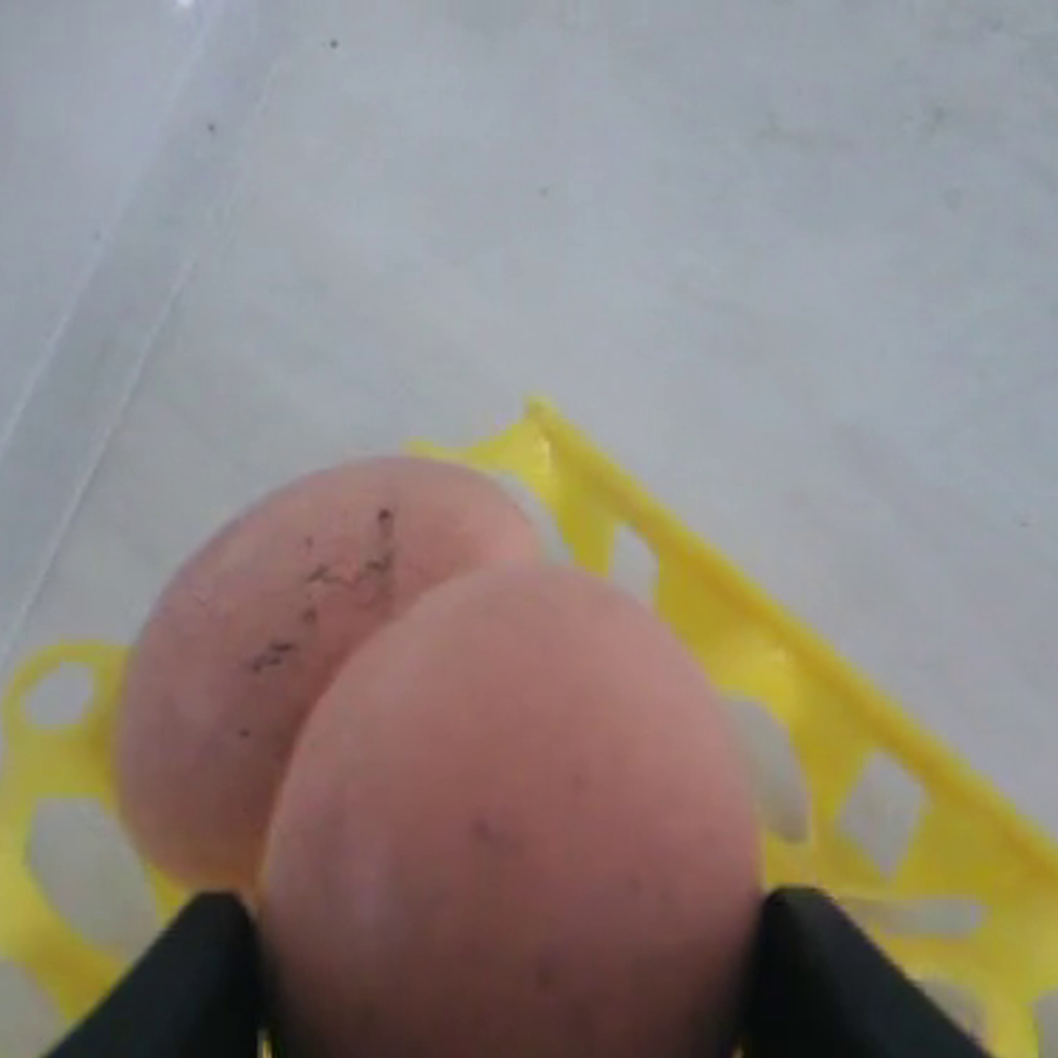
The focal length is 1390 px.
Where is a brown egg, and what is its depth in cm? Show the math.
Location: (513, 878)
Edges: (264, 872), (749, 953)
Size in pixels = √((749 − 264)² + (953 − 872)²) = 492 px
Real size ≈ 3.9 cm
Depth = focal length × real size ÷ size in pixels = 1390 × 3.9 ÷ 492 = 11.0 cm
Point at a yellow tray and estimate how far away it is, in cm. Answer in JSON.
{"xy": [1036, 960], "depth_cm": 16.9}
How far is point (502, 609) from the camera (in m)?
0.11
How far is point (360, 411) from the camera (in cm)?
24.0
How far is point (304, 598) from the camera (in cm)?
14.5
